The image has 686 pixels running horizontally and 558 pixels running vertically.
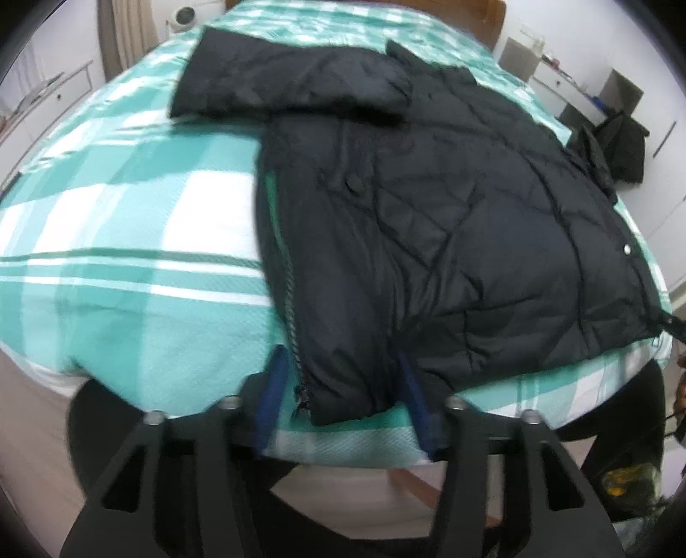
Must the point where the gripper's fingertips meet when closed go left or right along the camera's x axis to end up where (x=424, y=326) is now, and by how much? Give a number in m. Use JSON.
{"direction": "right", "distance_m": 0.041}

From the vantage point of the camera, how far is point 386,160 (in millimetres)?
185

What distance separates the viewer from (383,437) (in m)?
0.115

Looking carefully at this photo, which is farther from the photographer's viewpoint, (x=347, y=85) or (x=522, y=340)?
(x=347, y=85)

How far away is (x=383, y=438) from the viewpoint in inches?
4.51

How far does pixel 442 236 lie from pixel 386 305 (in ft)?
0.186

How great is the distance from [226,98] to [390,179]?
6.56 inches

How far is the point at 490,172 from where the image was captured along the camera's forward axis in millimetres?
193

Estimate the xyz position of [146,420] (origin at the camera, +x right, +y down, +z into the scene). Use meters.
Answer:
(-0.063, 0.045, 0.061)

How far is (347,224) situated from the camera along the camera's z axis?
0.451ft

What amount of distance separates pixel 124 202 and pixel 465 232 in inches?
9.58

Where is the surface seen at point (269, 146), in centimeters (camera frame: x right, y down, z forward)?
(-5.2, -10.2, 17.4)

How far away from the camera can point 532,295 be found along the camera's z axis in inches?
5.18

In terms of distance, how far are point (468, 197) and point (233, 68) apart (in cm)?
25.5

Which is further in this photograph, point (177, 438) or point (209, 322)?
point (209, 322)

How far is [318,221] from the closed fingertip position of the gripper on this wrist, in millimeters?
67

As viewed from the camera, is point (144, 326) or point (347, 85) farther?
point (347, 85)

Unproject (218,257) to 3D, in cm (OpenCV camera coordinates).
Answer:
(-6.9, -1.5, 14.0)

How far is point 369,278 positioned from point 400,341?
0.033 meters

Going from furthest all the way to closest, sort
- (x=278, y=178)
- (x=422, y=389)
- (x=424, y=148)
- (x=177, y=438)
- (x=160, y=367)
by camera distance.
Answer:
(x=424, y=148) → (x=278, y=178) → (x=160, y=367) → (x=422, y=389) → (x=177, y=438)

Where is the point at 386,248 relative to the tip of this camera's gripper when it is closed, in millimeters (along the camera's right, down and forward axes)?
(25, -53, 6)

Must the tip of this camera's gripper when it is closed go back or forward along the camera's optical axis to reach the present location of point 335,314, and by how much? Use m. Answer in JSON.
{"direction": "back", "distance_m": 0.023}

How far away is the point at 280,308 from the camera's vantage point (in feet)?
0.409

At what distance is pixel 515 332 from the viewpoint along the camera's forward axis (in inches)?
4.92

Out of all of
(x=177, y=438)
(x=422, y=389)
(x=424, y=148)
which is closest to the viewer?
(x=177, y=438)

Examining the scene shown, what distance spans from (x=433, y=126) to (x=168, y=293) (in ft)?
0.867

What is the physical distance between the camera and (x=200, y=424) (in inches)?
2.53
